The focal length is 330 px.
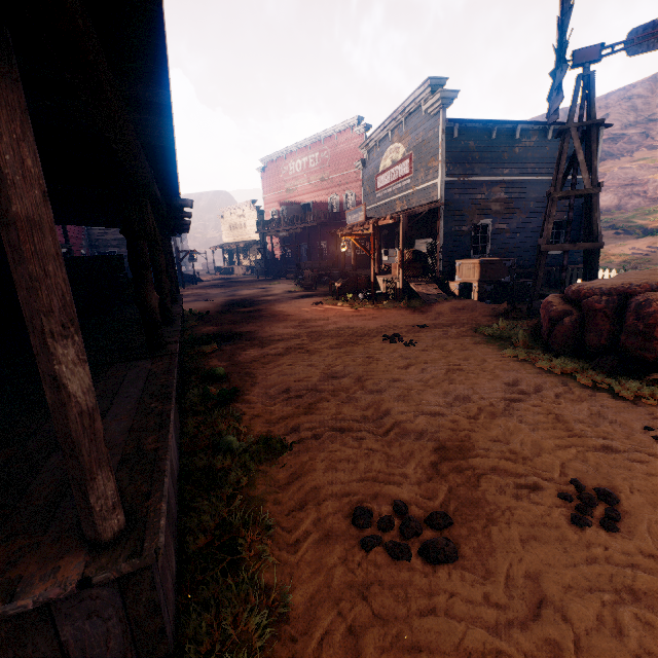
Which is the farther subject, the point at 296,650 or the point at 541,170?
the point at 541,170

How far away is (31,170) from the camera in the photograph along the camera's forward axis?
4.67 feet

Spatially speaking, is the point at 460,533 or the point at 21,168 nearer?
the point at 21,168

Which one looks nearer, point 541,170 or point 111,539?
point 111,539

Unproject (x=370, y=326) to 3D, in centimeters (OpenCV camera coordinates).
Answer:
(134, -8, 1062)

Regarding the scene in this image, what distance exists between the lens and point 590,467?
3.61m

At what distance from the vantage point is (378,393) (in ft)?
18.9

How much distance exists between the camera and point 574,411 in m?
4.76

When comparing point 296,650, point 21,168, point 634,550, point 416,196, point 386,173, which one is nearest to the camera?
point 21,168

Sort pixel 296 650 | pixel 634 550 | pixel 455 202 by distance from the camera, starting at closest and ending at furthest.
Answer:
pixel 296 650
pixel 634 550
pixel 455 202

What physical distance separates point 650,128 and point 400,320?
240 ft

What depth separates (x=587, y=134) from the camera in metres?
9.17

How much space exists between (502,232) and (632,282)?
972 cm

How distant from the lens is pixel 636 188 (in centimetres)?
4178

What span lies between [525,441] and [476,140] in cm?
1376

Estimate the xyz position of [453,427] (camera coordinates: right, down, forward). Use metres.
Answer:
(1.72, 1.35, 4.52)

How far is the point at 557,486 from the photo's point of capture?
10.9 feet

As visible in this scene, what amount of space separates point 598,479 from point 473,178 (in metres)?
13.6

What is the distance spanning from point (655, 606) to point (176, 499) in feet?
12.6

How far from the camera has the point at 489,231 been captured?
48.1 feet

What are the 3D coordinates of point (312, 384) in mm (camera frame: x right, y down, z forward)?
(-325, 1053, 6301)

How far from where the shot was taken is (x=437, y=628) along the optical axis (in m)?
2.17

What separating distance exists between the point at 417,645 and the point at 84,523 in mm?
2154
